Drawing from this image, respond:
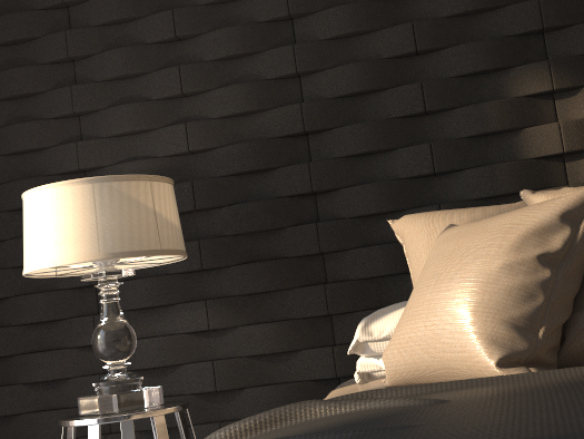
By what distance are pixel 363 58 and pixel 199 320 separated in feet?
3.33

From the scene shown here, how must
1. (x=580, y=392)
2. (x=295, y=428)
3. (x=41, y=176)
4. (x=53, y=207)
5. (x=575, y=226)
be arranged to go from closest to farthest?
(x=580, y=392) → (x=295, y=428) → (x=575, y=226) → (x=53, y=207) → (x=41, y=176)

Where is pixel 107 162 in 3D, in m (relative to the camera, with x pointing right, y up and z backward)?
(-0.63, 0.20, -3.36)

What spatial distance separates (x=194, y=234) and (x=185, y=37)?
2.22 ft

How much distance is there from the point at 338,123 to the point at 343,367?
2.58 feet

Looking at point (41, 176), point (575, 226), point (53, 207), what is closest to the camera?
point (575, 226)

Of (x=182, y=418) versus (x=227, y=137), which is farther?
(x=227, y=137)

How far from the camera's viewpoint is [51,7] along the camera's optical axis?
3.46m

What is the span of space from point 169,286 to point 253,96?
692 millimetres

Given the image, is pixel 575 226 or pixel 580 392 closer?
pixel 580 392

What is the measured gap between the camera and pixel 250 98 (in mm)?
3243

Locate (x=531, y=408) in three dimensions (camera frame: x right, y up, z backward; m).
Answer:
(0.33, -0.26, -1.36)

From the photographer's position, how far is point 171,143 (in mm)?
3303

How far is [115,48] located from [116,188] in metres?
0.94

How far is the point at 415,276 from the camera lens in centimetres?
254

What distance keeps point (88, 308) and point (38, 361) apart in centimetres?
24

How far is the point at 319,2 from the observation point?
127 inches

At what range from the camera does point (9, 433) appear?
3386 mm

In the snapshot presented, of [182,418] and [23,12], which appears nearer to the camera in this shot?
[182,418]

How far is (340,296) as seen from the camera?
10.3 ft

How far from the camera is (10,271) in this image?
3409mm

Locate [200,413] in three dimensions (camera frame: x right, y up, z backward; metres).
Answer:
(-0.30, -0.64, -3.23)

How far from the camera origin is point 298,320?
10.4ft
